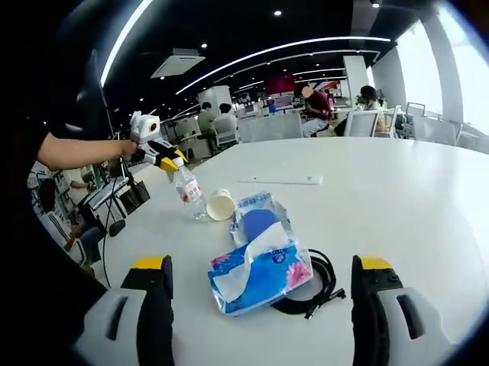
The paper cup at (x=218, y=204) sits 40.3 centimetres from the camera.
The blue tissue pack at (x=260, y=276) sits 20.0 centimetres from the camera.
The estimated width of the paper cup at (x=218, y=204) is 7.7 centimetres.
